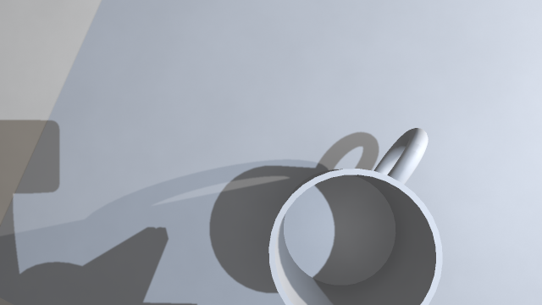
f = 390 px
The camera's distance to the mug located at (358, 235) comes out to 27.5 centimeters.
Relative to the camera, the surface at (471, 232) sits at a depth of 27.3 centimeters.
The 3D distance between the mug located at (358, 235) and the surface at (527, 111) comes to 14.7 centimeters.
Seen from the camera, the surface at (241, 296) lies at a depth of 28.4 centimeters.
The distance of the surface at (121, 38) from the surface at (241, 296) is about 21.5 centimeters.
In camera coordinates, the surface at (121, 38) has a depth of 30.1 centimeters.
